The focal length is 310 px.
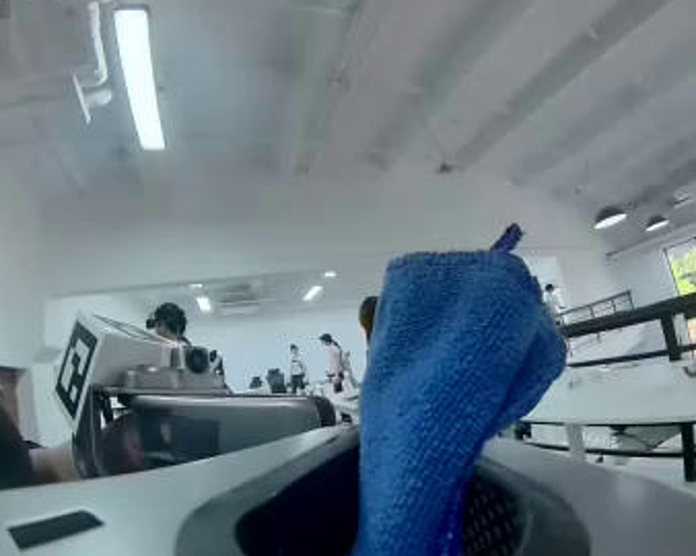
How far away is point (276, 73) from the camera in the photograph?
2.385m

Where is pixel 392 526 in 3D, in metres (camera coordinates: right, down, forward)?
(0.010, 0.068, 0.071)

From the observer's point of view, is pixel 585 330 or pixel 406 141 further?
pixel 406 141

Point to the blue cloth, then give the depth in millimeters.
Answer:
[441, 373], 77 millimeters

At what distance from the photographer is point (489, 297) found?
0.266 feet

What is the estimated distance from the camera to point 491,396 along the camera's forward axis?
0.243ft

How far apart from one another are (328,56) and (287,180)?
5.302ft

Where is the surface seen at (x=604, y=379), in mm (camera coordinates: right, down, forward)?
(1093, 450, 1038)

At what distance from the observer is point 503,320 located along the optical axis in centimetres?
7.8

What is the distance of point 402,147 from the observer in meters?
3.743

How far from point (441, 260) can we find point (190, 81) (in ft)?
10.241

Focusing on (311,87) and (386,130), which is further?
(386,130)

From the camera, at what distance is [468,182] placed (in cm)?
452.5

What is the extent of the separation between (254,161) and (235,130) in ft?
1.664

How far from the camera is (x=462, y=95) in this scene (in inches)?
120.01

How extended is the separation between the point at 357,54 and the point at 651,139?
500.8 cm

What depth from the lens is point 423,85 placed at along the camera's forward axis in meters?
2.863
